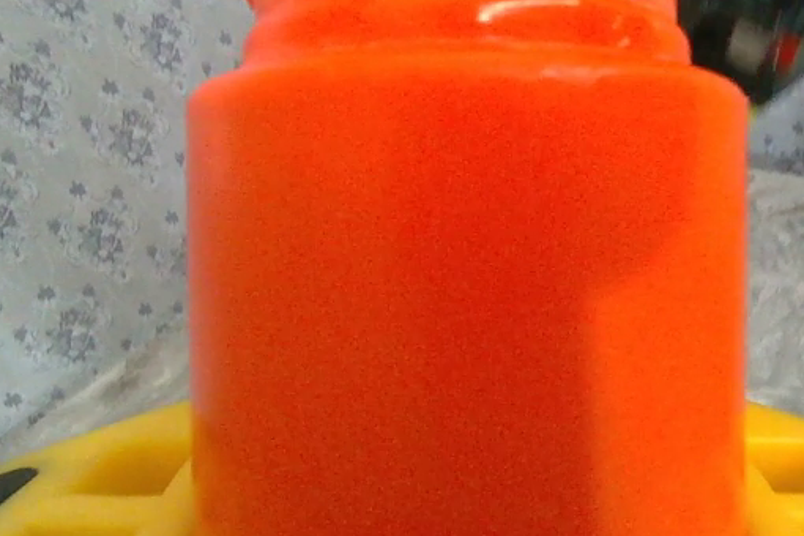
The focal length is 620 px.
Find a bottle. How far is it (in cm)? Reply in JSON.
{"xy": [462, 241], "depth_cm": 4.7}
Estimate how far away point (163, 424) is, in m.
0.07
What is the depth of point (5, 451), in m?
0.46
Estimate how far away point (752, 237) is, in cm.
52.6
